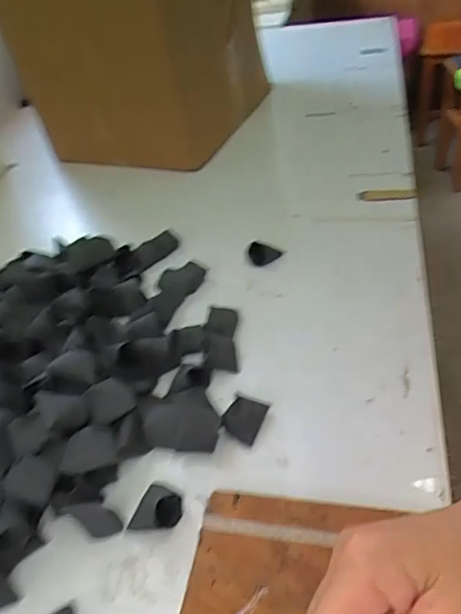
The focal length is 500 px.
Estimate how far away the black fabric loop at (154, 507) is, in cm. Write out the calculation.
Edges: (132, 515), (182, 515)
Actual size ≈ 3.9 cm
Apparent size = 182 - 132 = 50 px
Distance from the camera = focal length × actual size / apparent size = 500 × 3.9 / 50 = 39.0 cm
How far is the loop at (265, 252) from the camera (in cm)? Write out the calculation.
Edges: (246, 253), (283, 253)
Actual size ≈ 4.6 cm
Apparent size = 283 - 246 = 37 px
Distance from the camera = focal length × actual size / apparent size = 500 × 4.6 / 37 = 62.2 cm
